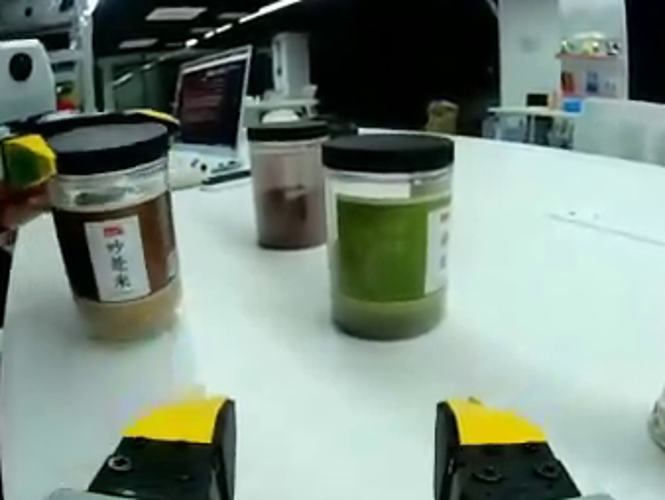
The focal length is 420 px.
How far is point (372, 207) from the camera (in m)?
0.23
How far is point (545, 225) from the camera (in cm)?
44.1
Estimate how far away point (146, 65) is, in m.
5.20
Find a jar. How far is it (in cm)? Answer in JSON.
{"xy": [388, 178], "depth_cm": 22.5}
